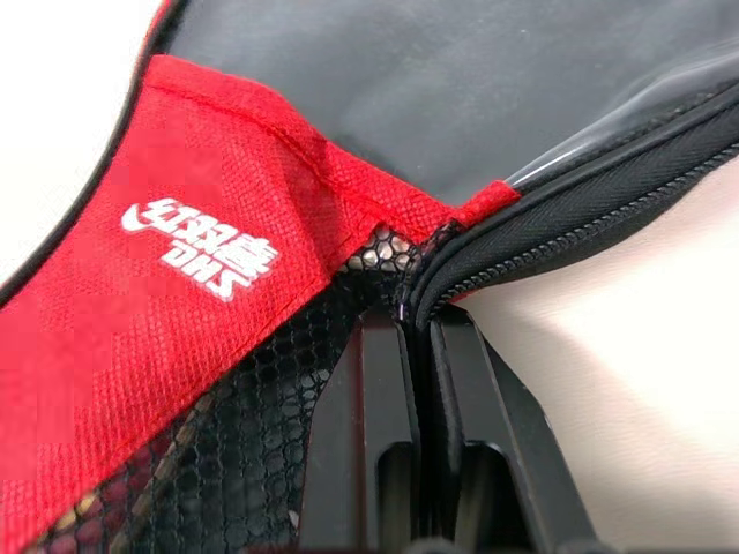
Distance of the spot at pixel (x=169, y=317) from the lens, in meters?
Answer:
0.090 m
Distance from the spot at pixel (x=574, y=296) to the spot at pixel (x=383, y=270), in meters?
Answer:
0.041 m
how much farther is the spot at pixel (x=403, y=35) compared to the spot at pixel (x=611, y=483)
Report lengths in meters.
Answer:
0.036 m
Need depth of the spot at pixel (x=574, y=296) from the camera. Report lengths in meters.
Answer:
0.096 m
